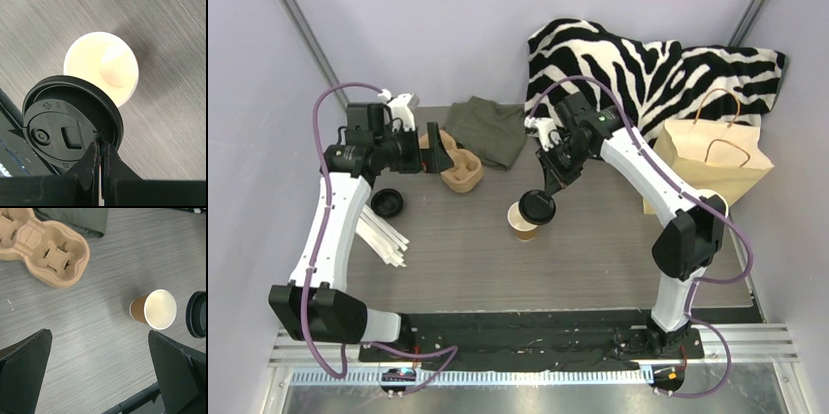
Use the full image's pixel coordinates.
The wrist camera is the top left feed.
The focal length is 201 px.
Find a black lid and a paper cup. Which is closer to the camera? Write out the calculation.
Black lid: pixel (65, 128), depth: about 15.5 cm
Paper cup: pixel (101, 64), depth: about 31.2 cm
Depths: 15.5 < 31.2
Closer to the camera: black lid
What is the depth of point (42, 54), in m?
0.343
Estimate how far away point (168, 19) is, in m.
0.266
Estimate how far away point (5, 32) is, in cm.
35.1
